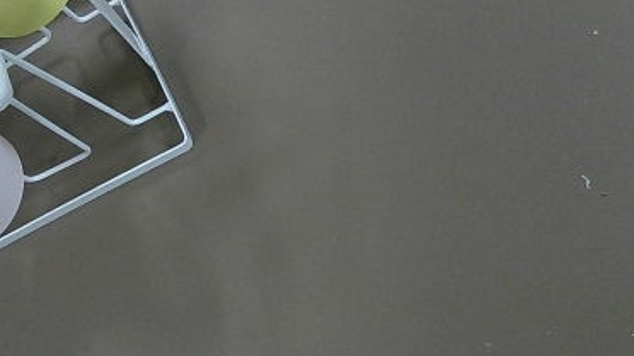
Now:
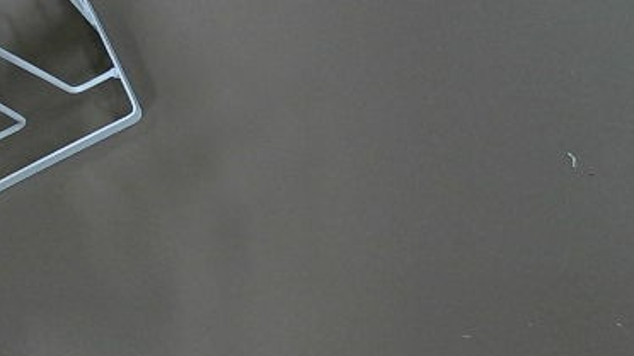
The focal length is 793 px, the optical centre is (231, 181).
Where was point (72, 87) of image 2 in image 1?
[131, 120]
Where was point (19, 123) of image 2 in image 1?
[85, 152]
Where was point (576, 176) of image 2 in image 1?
[590, 197]
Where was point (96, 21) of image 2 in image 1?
[152, 61]
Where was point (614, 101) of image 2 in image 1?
[625, 128]
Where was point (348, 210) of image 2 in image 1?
[378, 229]
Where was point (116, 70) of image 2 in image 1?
[170, 104]
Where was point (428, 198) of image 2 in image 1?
[452, 218]
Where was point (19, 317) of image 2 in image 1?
[83, 324]
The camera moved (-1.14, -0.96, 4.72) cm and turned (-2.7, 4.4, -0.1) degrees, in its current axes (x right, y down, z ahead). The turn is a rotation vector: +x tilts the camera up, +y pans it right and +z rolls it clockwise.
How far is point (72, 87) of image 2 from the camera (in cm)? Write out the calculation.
Match in image 1: (131, 120)
Lens distortion: small
Without the rotation = (131, 120) rotated by (2.7, -4.4, 0.1) degrees = (68, 81)
Shift in y = 81 - 87 = -6 px, too small to triangulate
Depth by eye ≈ 42.0 cm
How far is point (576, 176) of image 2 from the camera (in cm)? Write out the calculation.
Match in image 1: (590, 197)
Lens distortion: small
Without the rotation = (590, 197) rotated by (2.7, -4.4, 0.1) degrees = (519, 160)
Shift in x = 519 - 576 = -57 px
Pixels from centre = 519 - 231 = 288 px
Depth = (focal length * move right - pixels from centre * move ahead) / shift = (793 * (-1.14) - 288 * 4.72) / (-57) = (-904.02 - 1359.36) / (-57) = -2263.38 / (-57) = 39.7 cm
